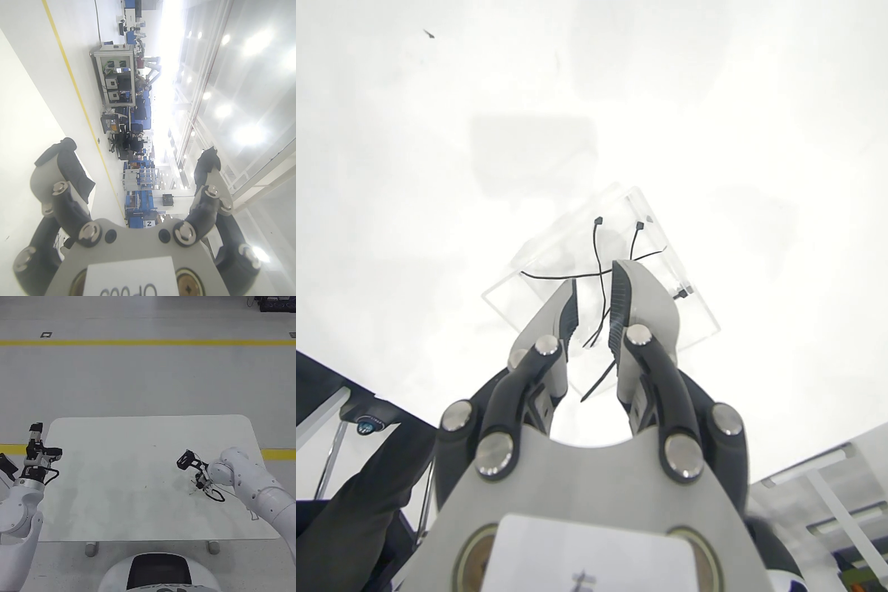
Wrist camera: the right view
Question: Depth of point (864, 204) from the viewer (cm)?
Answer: 14.6 cm or so.

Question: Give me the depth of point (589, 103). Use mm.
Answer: About 120 mm from the camera.

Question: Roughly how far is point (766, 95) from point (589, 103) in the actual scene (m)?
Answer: roughly 0.090 m

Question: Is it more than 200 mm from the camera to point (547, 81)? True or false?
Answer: false

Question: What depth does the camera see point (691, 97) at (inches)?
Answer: 4.7 in from the camera.

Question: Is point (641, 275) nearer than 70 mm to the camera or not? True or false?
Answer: false

